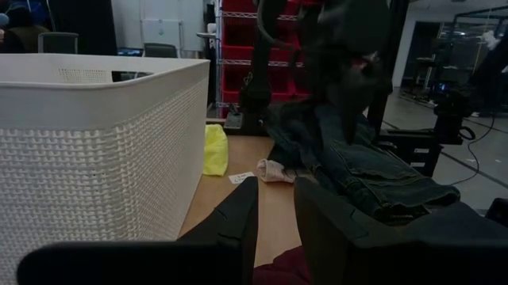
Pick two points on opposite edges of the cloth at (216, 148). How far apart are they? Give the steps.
Physical span ≈ 11.7 cm
Opposite edges: (215, 175), (218, 124)
Apparent span = √((218 − 215)² + (175 − 124)²) = 51 px
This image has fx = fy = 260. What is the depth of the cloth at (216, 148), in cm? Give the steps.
Distance from the camera = focal length × physical span / apparent span = 260 × 11.7 / 51 = 59.6 cm
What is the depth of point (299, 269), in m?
0.284
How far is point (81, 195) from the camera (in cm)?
17.9
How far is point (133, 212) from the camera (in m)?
0.197
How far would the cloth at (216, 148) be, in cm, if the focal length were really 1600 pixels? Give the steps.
Distance from the camera = focal length × physical span / apparent span = 1600 × 11.7 / 51 = 367.1 cm
